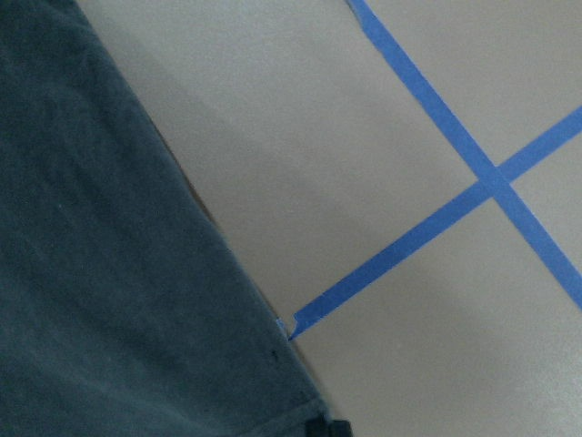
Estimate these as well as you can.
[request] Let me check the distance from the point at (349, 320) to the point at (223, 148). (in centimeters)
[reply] 11.1
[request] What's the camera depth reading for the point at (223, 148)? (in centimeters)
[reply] 22.3
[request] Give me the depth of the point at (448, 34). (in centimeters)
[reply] 21.4
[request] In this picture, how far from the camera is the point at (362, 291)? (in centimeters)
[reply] 21.2
